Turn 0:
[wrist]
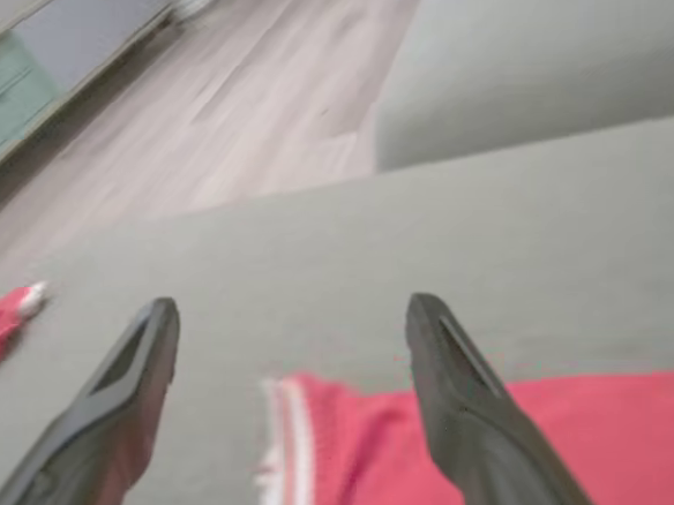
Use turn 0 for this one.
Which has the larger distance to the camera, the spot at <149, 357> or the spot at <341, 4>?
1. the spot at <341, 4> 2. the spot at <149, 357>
1.

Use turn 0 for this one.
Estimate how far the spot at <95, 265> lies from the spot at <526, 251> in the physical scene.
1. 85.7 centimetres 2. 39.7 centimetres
2.

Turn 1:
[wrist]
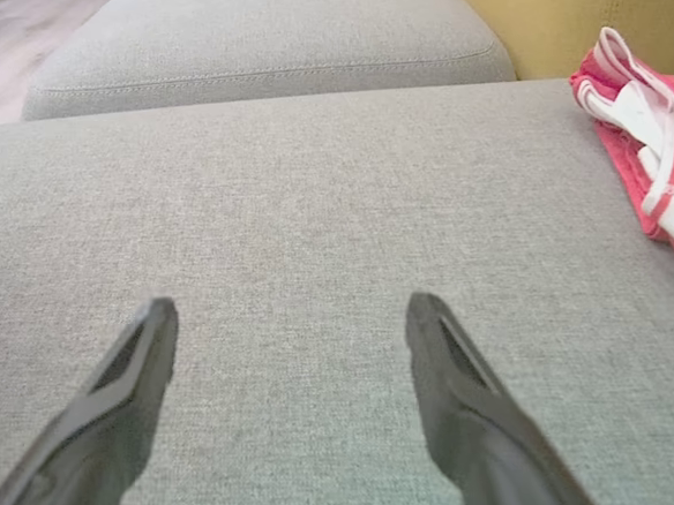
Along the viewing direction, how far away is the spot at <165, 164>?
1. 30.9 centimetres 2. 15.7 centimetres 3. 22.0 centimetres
1.

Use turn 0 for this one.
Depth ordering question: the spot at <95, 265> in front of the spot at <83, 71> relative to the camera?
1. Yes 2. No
1.

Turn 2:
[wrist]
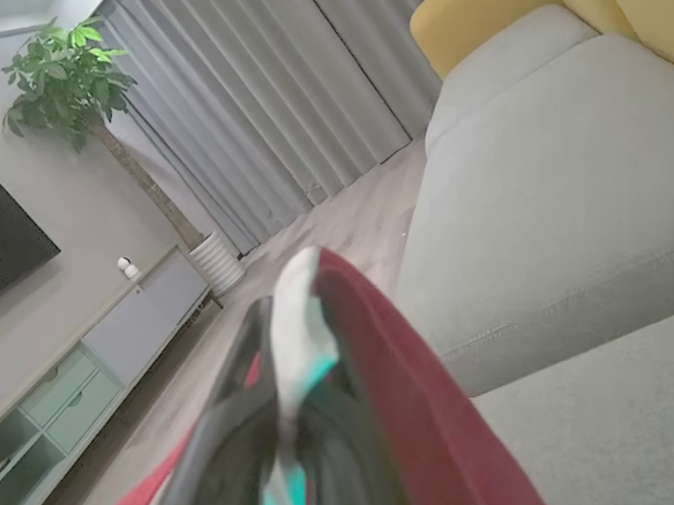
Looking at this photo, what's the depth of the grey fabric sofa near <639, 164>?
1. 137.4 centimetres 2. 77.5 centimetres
2.

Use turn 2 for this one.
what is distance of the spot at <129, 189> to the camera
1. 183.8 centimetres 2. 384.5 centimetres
2.

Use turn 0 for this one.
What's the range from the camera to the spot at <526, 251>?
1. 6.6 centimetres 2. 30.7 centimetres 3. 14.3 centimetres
2.

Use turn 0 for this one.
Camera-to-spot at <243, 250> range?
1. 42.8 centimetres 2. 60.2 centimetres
1.

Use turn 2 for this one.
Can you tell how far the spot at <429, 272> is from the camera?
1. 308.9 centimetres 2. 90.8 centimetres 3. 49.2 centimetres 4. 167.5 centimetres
2.

